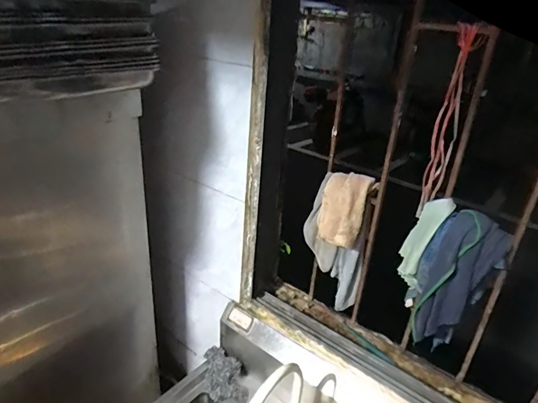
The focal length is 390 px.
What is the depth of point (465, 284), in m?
0.727
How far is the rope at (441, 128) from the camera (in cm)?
71.0
